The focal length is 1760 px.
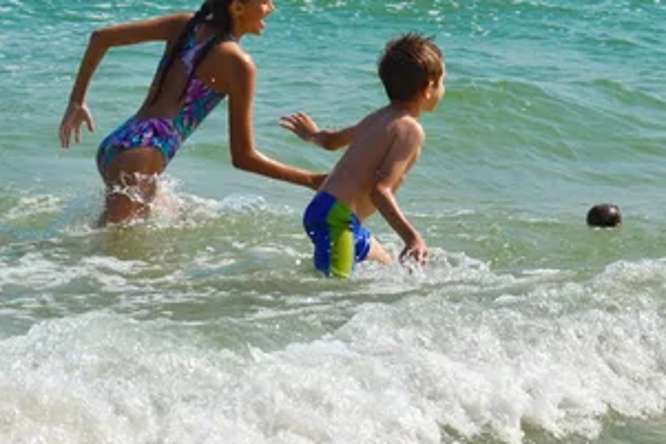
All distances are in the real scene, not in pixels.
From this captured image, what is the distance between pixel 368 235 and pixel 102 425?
7.14 feet

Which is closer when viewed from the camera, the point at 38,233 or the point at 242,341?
the point at 242,341

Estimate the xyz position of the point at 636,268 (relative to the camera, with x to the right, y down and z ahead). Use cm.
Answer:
(135, 21, 780)

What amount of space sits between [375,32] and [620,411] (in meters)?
8.82

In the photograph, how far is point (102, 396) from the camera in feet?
19.7

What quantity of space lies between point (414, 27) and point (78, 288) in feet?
27.0

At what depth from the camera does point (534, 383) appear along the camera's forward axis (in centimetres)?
672

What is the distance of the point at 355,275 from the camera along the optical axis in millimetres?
7760

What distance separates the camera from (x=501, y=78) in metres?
13.1

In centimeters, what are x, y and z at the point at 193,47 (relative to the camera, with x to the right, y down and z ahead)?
(-63, -79, 802)

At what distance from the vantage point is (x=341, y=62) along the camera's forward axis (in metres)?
13.8

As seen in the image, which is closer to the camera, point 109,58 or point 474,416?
point 474,416

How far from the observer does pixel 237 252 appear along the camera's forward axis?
27.9 feet

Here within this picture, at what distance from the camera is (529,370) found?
6806 mm

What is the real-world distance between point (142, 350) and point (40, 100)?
5836 millimetres

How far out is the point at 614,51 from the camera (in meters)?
14.7

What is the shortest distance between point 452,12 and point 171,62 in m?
8.48

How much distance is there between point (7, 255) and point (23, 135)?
112 inches

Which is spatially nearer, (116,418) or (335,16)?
(116,418)

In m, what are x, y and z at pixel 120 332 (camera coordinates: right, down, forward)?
(-0.79, 0.42, 6.66)

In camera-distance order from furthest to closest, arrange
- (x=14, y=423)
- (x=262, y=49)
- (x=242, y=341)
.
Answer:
(x=262, y=49) > (x=242, y=341) > (x=14, y=423)

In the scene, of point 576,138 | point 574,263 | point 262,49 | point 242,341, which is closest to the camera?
point 242,341

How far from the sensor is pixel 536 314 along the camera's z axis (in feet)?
23.8
